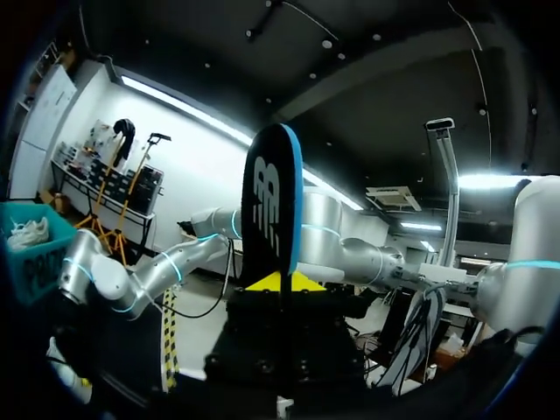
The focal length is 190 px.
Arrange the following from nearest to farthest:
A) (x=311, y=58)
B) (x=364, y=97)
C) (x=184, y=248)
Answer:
(x=184, y=248), (x=311, y=58), (x=364, y=97)

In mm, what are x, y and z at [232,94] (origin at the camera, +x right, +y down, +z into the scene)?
(-904, -1962, 2712)

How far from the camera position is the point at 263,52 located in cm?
181.2

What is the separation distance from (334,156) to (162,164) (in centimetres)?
326.6

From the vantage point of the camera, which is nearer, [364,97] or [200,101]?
[364,97]

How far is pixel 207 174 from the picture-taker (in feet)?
9.396

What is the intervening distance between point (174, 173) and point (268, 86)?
2051 mm

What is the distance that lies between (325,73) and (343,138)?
1.604 meters

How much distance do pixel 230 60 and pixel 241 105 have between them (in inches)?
34.91

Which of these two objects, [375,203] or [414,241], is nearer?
[375,203]

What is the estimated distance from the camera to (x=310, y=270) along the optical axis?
31.6cm

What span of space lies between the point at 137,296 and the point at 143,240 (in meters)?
2.688

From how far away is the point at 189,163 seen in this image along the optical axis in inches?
106.70

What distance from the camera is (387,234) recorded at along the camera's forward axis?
16.161 ft

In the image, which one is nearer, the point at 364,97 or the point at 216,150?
the point at 364,97

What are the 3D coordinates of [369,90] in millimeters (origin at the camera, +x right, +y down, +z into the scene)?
(1135, -1531, 1899)

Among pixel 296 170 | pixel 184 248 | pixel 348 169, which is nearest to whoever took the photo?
pixel 296 170

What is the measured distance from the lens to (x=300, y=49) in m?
1.637

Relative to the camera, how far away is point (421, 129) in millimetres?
2041

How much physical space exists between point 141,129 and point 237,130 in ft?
5.728

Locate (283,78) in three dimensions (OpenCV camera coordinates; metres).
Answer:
(-0.013, -1.867, 2.229)

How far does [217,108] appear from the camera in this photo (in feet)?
8.761

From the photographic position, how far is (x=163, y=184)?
248.9 cm
